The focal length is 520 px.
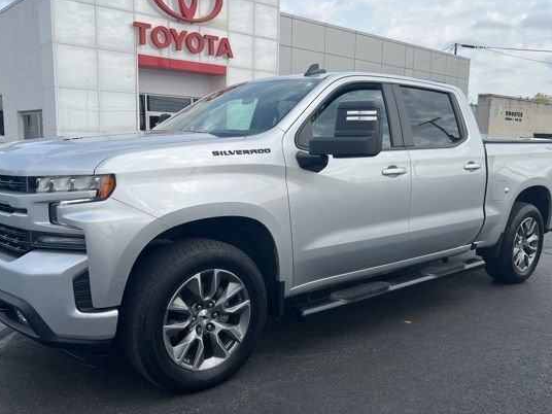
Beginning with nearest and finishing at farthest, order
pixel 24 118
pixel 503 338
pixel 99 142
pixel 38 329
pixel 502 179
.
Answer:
pixel 38 329
pixel 99 142
pixel 503 338
pixel 502 179
pixel 24 118

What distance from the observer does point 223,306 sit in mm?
3181

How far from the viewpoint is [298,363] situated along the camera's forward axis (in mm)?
3604

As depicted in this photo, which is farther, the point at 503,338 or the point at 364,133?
the point at 503,338

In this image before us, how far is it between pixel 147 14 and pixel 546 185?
1419 centimetres

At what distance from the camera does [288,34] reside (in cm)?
2111

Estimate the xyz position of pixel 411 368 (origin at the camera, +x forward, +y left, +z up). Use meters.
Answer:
(3.55, -0.92, -1.09)

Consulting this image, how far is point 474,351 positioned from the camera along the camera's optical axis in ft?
12.6

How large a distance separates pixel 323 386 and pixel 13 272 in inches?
75.7

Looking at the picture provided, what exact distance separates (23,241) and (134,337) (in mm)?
805

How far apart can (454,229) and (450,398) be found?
1.81 m

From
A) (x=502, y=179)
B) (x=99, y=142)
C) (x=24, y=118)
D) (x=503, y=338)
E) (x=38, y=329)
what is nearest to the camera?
(x=38, y=329)

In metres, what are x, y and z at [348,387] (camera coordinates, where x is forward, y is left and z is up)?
(3.26, -0.45, -1.13)

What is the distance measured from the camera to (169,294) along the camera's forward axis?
290 centimetres

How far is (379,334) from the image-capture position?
4.15 meters

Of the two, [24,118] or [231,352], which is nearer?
[231,352]

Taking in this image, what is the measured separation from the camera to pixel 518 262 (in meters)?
5.50

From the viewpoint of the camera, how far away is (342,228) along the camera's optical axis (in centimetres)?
371

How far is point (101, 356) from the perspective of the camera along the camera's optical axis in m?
2.86

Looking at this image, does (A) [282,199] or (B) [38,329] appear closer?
(B) [38,329]

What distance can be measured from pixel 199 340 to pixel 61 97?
13880mm

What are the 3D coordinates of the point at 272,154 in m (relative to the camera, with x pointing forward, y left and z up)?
(3.30, 0.02, 0.33)

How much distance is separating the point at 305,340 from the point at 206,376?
3.50ft
